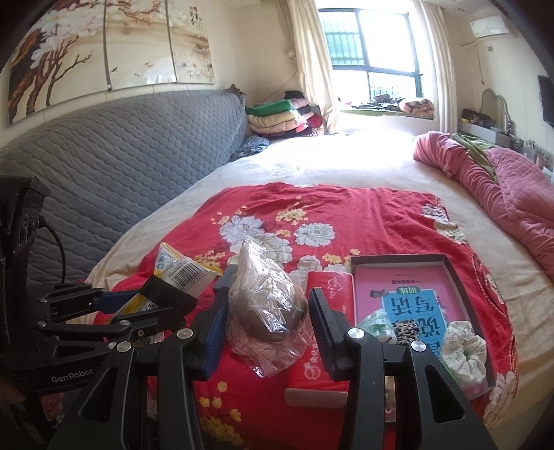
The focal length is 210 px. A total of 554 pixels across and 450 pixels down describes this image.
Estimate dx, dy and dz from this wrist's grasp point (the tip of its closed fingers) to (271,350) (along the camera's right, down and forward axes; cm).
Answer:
(-0.2, 2.5, -2.4)

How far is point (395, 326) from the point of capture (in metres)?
0.250

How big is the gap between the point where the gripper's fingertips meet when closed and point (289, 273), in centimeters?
29.9

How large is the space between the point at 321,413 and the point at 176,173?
109.9 centimetres

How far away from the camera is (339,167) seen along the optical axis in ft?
3.108

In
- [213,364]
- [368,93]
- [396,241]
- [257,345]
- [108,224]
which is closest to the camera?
[213,364]

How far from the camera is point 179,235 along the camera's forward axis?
60.0 centimetres

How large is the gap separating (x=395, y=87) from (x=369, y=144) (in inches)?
97.27

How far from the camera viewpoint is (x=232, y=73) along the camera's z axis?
6.149ft

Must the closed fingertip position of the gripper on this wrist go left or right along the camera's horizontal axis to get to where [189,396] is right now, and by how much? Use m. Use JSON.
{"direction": "left", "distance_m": 0.027}

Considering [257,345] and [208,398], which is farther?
[208,398]

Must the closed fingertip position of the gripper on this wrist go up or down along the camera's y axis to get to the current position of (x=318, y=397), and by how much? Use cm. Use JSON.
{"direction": "down", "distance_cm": 12.9}

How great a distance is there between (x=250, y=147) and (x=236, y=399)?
1559 millimetres

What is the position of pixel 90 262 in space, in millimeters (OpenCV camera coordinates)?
(-622, 86, 530)

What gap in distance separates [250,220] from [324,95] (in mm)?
2361

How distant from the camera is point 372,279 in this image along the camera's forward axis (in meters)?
0.367

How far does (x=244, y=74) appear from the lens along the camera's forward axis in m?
2.104

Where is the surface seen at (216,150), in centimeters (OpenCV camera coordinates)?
(-37.5, -58.0, 131.6)

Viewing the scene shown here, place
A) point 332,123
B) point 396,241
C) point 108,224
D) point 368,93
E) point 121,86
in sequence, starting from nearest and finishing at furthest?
1. point 396,241
2. point 108,224
3. point 121,86
4. point 332,123
5. point 368,93

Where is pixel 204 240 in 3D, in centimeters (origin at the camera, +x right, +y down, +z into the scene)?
(-19.2, 0.9, 58.1)

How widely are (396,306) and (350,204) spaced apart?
39.5cm

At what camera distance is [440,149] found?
732mm

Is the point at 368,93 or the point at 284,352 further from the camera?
the point at 368,93

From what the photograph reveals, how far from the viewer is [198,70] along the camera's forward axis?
4.357 ft

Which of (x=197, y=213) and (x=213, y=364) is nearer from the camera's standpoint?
(x=213, y=364)

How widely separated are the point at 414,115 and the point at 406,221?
2739 millimetres

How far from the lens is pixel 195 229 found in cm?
62.6
